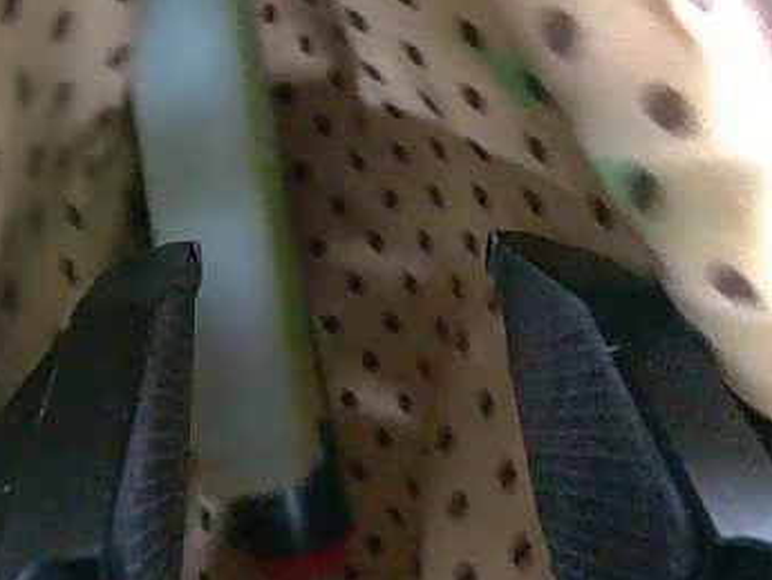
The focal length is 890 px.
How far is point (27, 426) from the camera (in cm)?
6.5
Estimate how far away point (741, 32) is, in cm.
6.2
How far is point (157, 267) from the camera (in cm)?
8.0
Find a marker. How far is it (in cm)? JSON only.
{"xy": [209, 193], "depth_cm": 12.5}
